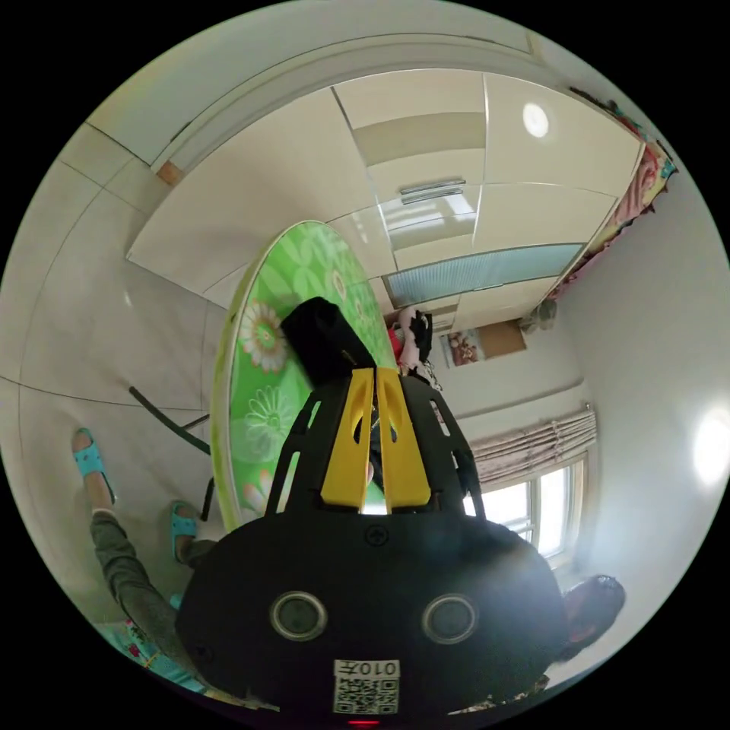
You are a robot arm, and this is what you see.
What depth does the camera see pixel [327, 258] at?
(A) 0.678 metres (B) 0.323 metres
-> (B)
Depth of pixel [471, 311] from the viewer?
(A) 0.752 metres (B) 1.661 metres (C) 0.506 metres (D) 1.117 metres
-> (B)
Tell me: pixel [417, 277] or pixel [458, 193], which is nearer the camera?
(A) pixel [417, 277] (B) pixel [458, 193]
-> (B)
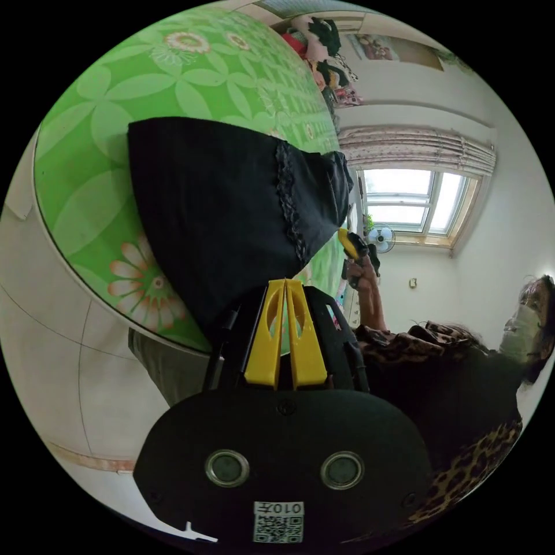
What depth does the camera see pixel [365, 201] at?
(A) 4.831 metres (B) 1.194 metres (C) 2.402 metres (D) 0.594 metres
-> (C)
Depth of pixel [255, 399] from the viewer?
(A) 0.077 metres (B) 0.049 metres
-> (B)
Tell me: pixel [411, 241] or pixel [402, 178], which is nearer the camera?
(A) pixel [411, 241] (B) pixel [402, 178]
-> (B)
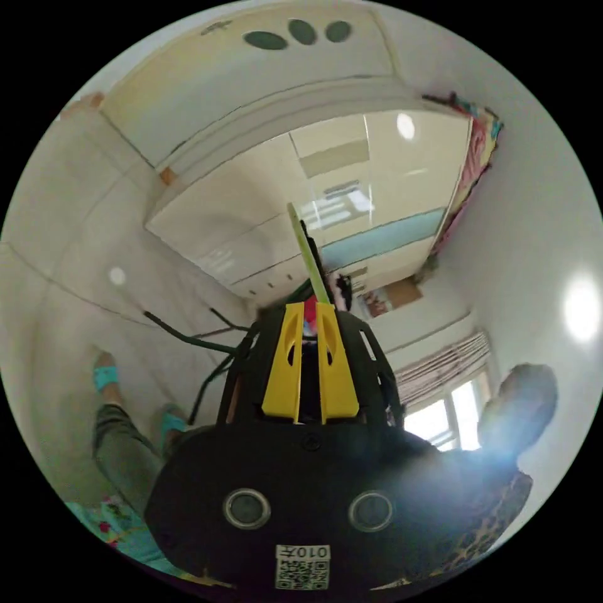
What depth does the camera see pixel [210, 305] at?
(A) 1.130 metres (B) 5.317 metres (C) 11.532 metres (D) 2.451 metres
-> (A)
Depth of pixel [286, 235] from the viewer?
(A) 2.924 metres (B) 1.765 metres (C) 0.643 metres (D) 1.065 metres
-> (D)
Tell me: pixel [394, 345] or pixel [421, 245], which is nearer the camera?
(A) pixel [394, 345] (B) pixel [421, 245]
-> (B)
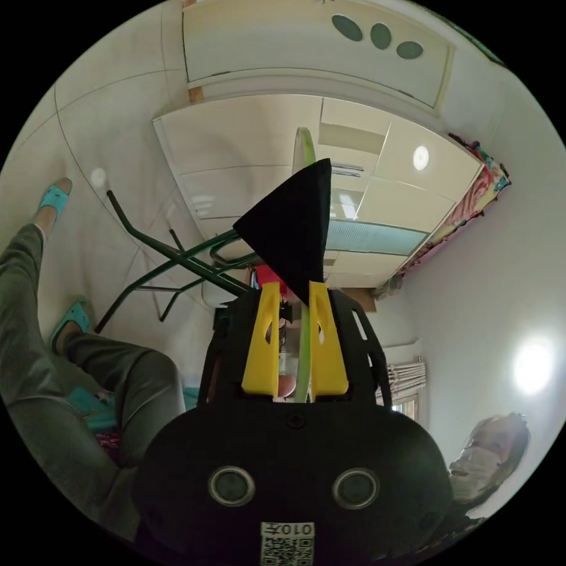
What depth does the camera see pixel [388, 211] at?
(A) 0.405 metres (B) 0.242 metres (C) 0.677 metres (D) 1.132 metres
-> (D)
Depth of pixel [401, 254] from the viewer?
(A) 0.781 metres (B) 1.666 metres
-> (B)
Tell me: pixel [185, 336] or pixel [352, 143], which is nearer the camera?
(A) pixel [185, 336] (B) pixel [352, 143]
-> (B)
